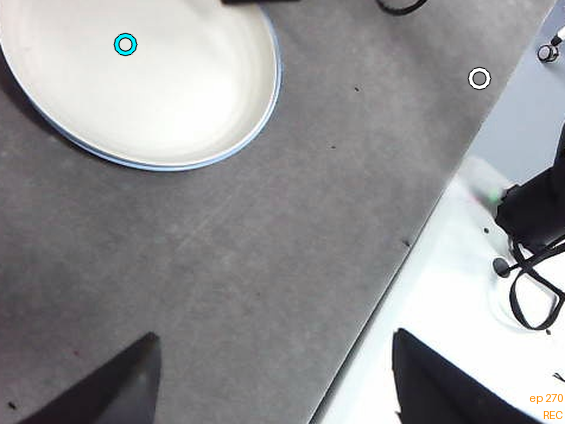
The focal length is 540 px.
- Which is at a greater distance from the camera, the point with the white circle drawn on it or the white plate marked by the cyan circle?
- The point with the white circle drawn on it
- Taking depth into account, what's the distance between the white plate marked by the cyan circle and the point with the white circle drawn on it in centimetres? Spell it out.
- Forty centimetres
